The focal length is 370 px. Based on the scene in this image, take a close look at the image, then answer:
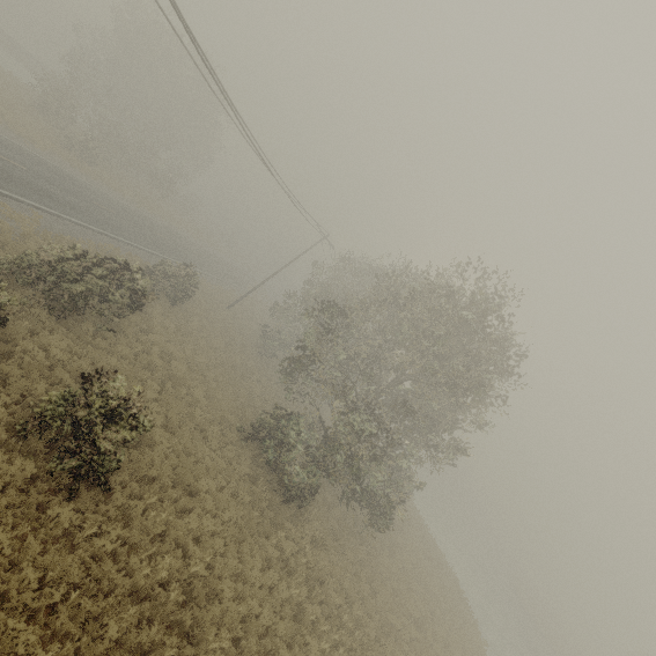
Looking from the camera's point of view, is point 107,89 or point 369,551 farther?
point 107,89

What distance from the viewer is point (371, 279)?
29.7m

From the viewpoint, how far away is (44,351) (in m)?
13.2

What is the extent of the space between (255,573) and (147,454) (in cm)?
549

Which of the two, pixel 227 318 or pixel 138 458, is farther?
pixel 227 318

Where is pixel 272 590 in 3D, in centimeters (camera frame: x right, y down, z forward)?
(-194, 929, 1284)

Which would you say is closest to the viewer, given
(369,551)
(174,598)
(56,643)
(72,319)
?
(56,643)

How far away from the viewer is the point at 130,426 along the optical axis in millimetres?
10100

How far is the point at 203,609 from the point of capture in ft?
32.0

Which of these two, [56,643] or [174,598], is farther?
[174,598]

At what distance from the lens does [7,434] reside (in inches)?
377

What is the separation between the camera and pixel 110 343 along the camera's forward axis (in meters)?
16.7

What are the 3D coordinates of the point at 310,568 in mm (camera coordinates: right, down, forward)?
(-708, 10243, 15429)

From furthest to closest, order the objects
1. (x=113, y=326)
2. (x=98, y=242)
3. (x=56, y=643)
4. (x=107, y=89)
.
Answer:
(x=107, y=89) → (x=98, y=242) → (x=113, y=326) → (x=56, y=643)

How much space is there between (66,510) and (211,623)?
15.4 ft

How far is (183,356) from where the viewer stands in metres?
19.8

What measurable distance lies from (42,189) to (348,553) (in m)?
26.6

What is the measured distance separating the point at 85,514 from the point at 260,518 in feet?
23.1

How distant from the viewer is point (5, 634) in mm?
6688
